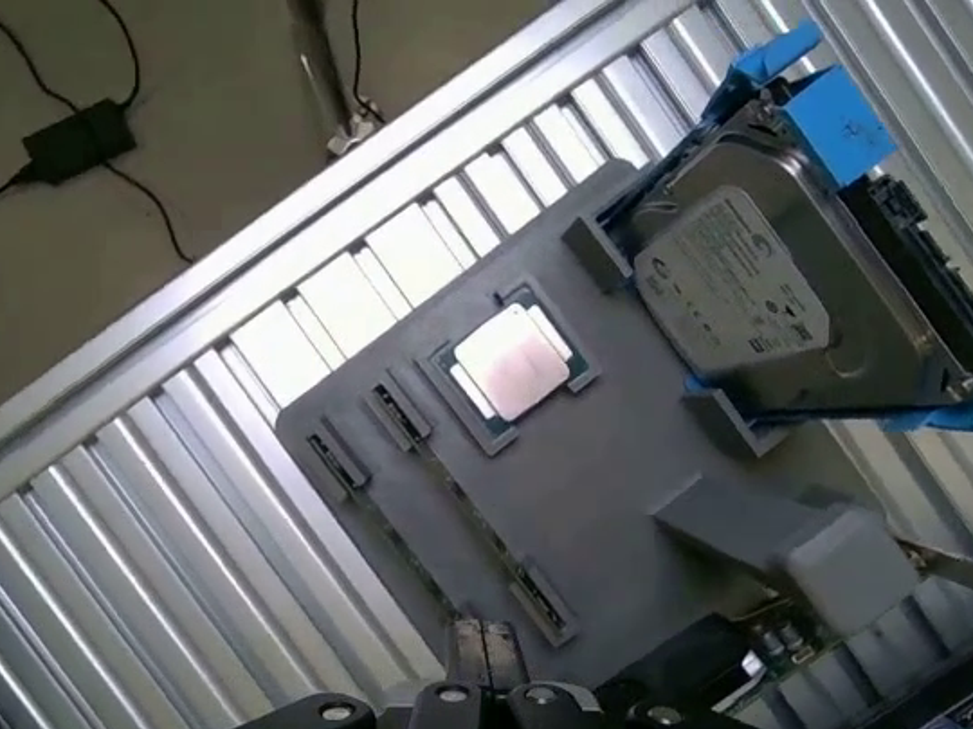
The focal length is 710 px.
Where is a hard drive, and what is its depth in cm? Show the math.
Pixel: (748, 288)
Endpoints: (704, 130), (879, 411)
Apparent size = sqrt((879 - 704)**2 + (411 - 130)**2) = 331 px
Physical size ~ 10.2 cm
Depth = focal length * physical size / apparent size = 710 * 10.2 / 331 = 21.9 cm
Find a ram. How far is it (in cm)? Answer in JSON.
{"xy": [467, 512], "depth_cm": 32.9}
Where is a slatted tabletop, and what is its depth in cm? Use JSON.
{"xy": [118, 542], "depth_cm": 34.4}
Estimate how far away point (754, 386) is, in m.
0.279
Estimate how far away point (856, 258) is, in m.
0.183
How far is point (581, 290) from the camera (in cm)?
32.7
